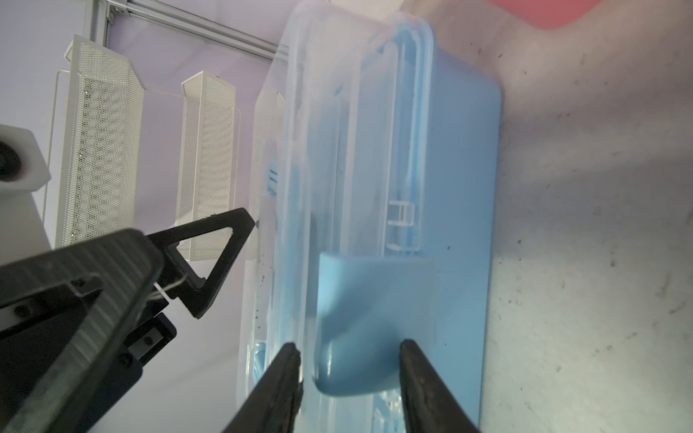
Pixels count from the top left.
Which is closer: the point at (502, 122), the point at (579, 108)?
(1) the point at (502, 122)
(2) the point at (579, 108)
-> (2)
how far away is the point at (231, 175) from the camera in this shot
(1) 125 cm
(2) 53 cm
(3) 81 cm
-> (2)
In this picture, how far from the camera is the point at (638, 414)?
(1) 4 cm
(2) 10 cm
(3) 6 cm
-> (2)
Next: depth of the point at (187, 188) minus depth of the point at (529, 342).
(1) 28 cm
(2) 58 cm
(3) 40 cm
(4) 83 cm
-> (3)
